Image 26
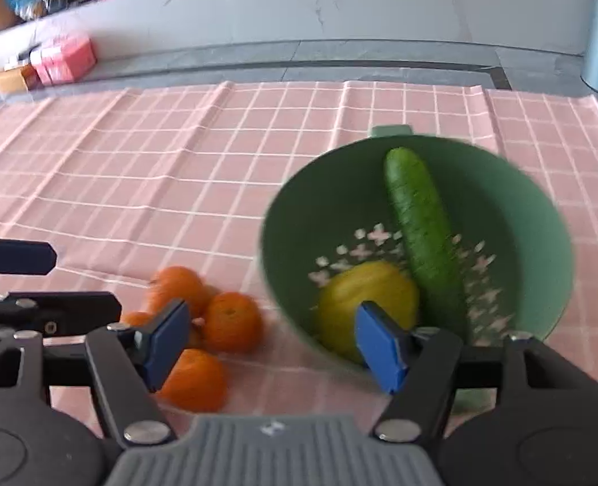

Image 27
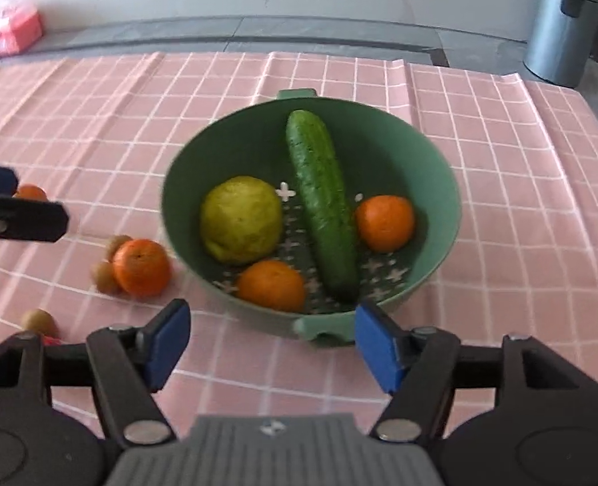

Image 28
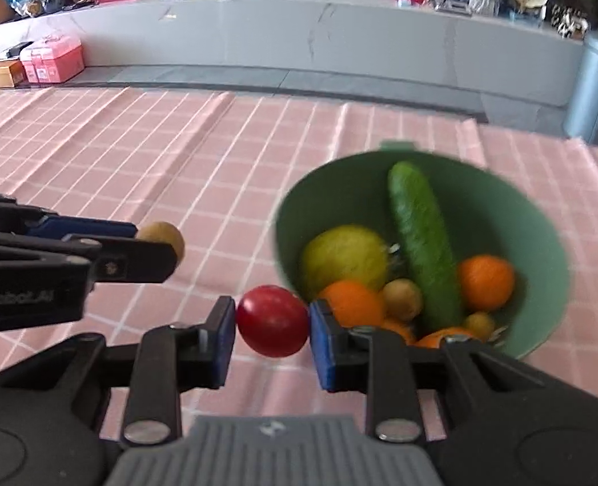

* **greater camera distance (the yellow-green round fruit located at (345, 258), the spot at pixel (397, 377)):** yellow-green round fruit located at (345, 258)
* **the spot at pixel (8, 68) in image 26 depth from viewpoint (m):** 1.79
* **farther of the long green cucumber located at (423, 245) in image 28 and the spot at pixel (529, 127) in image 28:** spot at pixel (529, 127) in image 28
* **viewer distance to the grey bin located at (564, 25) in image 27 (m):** 1.09
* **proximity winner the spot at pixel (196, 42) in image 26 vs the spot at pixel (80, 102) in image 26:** spot at pixel (80, 102) in image 26
